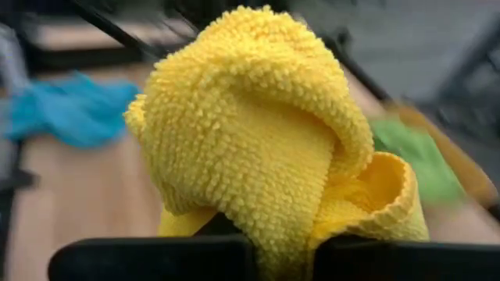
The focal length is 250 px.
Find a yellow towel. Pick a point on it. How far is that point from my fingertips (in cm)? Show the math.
Where the fingertips would meet: pixel (276, 184), depth ≈ 10.9 cm
Yellow towel: pixel (258, 233), depth ≈ 6.2 cm
Ahead = object depth - fingertip depth = 6.2 - 10.9 = -4.7 cm
Right of the fingertips ≈ -0.9 cm
Down from the fingertips ≈ 0.4 cm
Total distance = sqrt(ahead^2 + right^2 + down^2) = sqrt((-4.7)^2 + (-0.9)^2 + 0.4^2) = 4.8 cm
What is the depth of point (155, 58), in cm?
57.3
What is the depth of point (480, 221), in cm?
42.9
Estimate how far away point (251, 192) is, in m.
0.068
